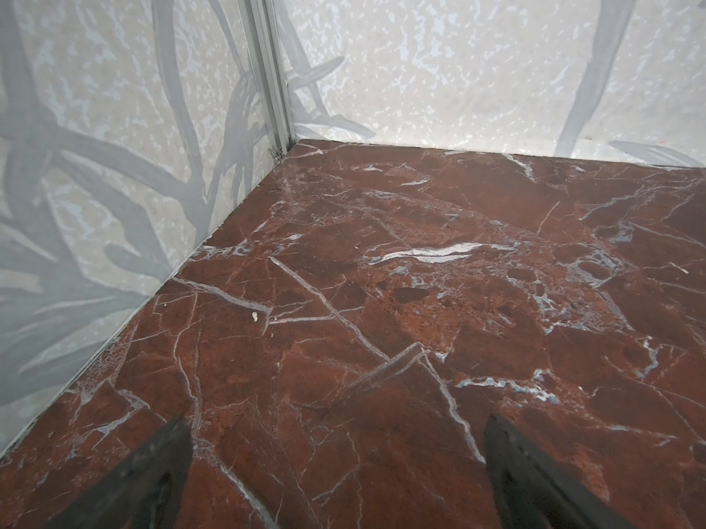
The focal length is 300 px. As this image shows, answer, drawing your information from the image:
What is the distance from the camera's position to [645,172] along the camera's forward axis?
0.33 metres

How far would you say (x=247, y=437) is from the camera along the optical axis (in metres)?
0.17

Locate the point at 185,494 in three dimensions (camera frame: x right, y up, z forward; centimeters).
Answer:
(-8.9, -11.4, 15.3)

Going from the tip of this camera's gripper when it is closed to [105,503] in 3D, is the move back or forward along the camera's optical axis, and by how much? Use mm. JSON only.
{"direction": "back", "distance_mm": 35}

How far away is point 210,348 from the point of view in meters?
0.21

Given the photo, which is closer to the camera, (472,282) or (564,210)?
(472,282)

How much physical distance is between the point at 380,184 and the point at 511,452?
0.968ft

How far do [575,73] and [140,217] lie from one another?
487mm

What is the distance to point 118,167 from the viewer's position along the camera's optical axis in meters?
0.26

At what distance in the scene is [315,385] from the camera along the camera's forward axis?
7.47 inches

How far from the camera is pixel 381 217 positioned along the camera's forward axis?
0.30m

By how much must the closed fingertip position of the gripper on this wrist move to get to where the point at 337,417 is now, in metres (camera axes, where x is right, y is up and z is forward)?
(-0.003, -0.034, 0.083)

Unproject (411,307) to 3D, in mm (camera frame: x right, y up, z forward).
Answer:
(44, -30, 227)

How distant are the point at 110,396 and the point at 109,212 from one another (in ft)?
0.52

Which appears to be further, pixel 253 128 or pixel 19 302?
pixel 253 128

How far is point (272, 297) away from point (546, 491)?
20.5cm

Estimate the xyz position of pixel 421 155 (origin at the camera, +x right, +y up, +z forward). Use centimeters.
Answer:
(8.6, 13.0, 38.4)

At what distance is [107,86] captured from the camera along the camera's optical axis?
24.3 centimetres

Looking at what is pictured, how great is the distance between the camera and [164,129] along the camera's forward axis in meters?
0.30

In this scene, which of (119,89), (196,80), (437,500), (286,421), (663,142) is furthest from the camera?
(663,142)

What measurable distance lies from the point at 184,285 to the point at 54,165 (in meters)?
0.13

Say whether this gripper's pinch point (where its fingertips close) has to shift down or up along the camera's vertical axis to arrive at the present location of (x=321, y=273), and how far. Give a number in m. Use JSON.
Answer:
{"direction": "up", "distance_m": 0.044}

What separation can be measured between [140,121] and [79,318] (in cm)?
18.0

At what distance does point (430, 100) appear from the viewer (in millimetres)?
397

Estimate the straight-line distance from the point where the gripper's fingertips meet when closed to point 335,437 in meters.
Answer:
0.09

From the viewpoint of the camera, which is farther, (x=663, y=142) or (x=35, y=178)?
(x=663, y=142)

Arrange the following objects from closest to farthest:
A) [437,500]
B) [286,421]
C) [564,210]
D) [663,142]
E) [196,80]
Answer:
1. [437,500]
2. [286,421]
3. [564,210]
4. [196,80]
5. [663,142]
